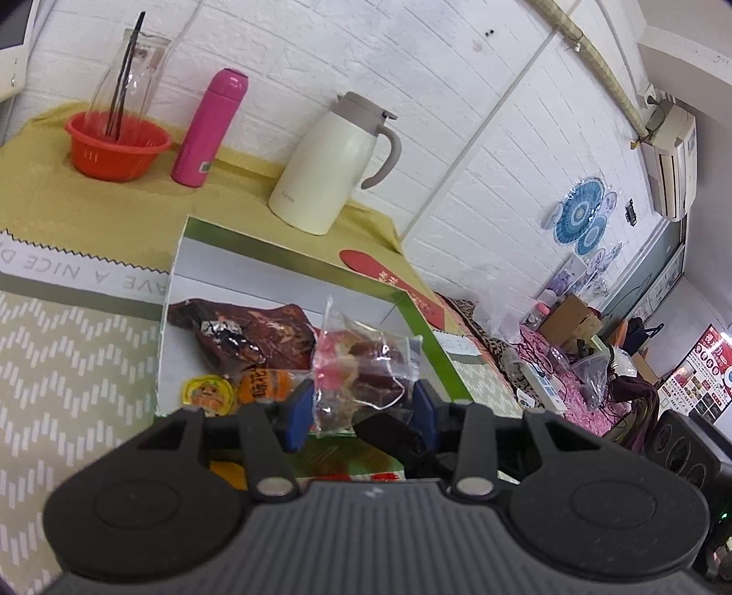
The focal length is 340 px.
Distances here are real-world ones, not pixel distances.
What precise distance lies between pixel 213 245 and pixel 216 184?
0.971ft

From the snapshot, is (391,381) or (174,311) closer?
(391,381)

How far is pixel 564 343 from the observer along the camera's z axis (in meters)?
1.40

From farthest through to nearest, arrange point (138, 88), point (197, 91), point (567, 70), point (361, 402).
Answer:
point (567, 70), point (197, 91), point (138, 88), point (361, 402)

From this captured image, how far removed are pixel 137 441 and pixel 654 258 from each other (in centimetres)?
291.2

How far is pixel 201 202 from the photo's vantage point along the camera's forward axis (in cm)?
44.8

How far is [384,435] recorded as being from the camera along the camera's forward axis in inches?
5.68

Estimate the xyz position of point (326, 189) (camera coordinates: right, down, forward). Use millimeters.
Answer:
(-86, -194, 554)

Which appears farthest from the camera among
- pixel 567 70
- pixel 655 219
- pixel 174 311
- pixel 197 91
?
pixel 655 219

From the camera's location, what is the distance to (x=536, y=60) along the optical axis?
61.7cm

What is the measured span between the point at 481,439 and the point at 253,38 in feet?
2.06

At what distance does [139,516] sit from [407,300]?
0.39 m

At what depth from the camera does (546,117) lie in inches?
30.08

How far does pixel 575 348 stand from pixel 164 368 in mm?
1638

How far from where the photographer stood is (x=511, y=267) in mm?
1159

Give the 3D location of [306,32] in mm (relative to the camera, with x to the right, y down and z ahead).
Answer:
(-122, -469, 440)

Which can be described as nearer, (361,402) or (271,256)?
(361,402)

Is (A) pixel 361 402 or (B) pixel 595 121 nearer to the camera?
(A) pixel 361 402

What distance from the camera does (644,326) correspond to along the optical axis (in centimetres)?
278.5

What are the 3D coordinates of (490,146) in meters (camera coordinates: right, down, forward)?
(0.286, -0.400, 0.765)

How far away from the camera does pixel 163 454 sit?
0.06 metres

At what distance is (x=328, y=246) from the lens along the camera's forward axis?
598 millimetres

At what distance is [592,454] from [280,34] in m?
0.65
